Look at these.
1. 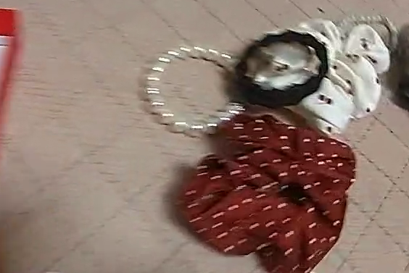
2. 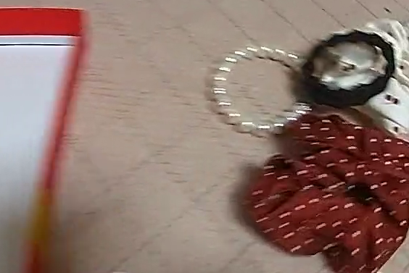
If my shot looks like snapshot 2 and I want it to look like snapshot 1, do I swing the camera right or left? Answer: right
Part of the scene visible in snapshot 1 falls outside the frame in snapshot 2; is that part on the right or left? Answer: right
